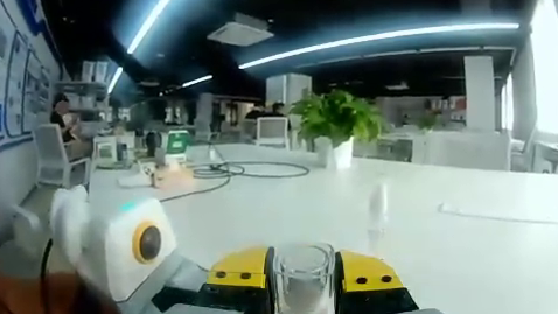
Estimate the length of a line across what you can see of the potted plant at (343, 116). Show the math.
Real size: about 24.2 cm
Edge pixels: (314, 141), (364, 100)
Size in the image = sqrt((364 - 314)^2 + (141 - 100)^2) = 65 px
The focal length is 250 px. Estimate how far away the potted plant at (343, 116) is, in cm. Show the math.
Distance from the camera = focal length * real size / size in the image = 250 * 24.2 / 65 = 93.1 cm
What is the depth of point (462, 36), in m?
3.481
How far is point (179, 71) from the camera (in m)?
4.790
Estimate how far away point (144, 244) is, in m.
0.112
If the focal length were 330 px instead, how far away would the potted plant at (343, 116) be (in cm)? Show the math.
Distance from the camera = focal length * real size / size in the image = 330 * 24.2 / 65 = 122.9 cm
